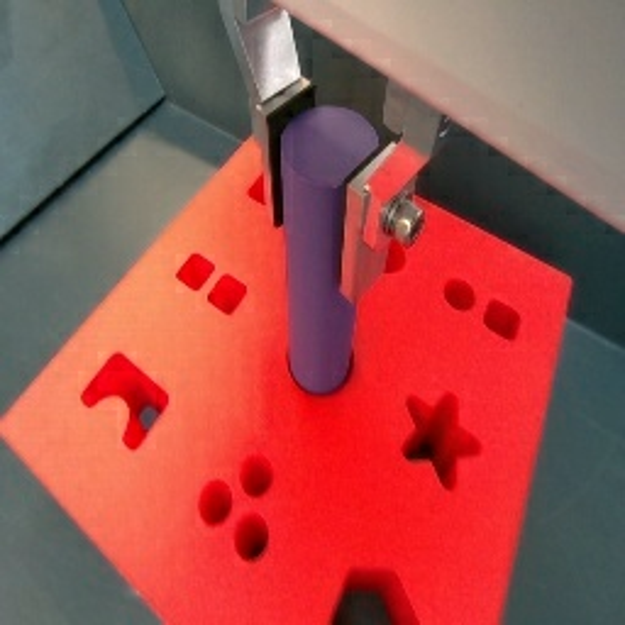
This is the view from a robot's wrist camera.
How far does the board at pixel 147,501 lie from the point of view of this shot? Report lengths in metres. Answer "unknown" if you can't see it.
around 0.170 m
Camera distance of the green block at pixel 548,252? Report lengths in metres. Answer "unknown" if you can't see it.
unknown
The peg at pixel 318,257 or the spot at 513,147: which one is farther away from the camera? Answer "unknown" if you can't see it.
the peg at pixel 318,257
